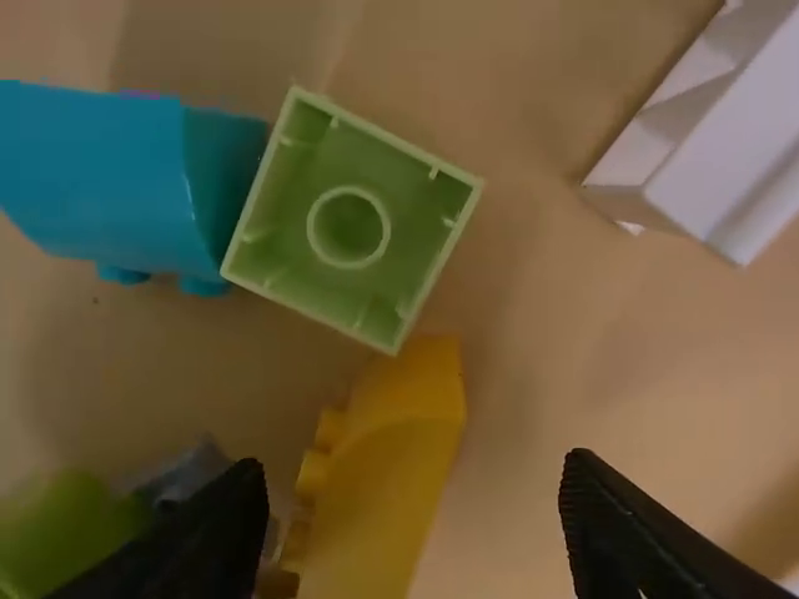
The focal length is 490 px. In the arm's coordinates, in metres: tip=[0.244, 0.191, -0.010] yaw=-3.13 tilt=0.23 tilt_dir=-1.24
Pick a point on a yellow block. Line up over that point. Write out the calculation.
Yellow block: at (400, 479)
Where the gripper would land: (412, 480)
Offset right in the image ≈ -0.001 m
Offset up in the image ≈ 0.009 m
Image right, in the arm's axes = (cos(yaw), sin(yaw)) = (cos(-3.13), sin(-3.13)) = (-1.000, -0.012)
Image up, in the arm's axes = (-sin(yaw), cos(yaw)) = (0.012, -1.000)
Move = offset right × image right + offset up × image up = -0.001 × (-1.000, -0.012) + 0.009 × (0.012, -1.000) = (0.001, -0.009) m
New position = tip + move = (0.244, 0.191) + (0.001, -0.009) = (0.245, 0.182) m
Length of the move = √(0.001² + (-0.009)²) = 0.009 m
Lined up before moving (within 0.02 m)? 0.009 < 0.02, so yes
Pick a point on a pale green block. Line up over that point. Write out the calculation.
Pale green block: at (412, 230)
Where the gripper would land: (412, 480)
Offset right in the image ≈ 0.001 m
Offset up in the image ≈ 0.049 m
Image right, in the arm's axes = (cos(yaw), sin(yaw)) = (cos(-3.13), sin(-3.13)) = (-1.000, -0.012)
Image up, in the arm's axes = (-sin(yaw), cos(yaw)) = (0.012, -1.000)
Move = offset right × image right + offset up × image up = 0.001 × (-1.000, -0.012) + 0.049 × (0.012, -1.000) = (0.000, -0.049) m
New position = tip + move = (0.244, 0.191) + (0.000, -0.049) = (0.244, 0.142) m
Length of the move = √(0.000² + (-0.049)²) = 0.049 m
Lined up before moving (within 0.02 m)? 0.049 ≥ 0.02, so no
